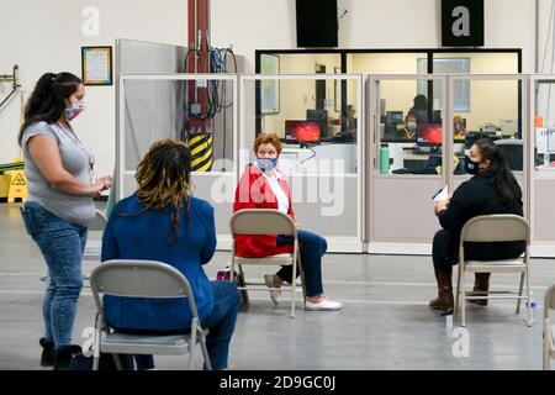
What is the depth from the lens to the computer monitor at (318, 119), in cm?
959.8
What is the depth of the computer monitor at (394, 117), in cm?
928.9
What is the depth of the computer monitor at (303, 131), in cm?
948.4
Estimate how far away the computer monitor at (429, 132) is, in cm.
903.9
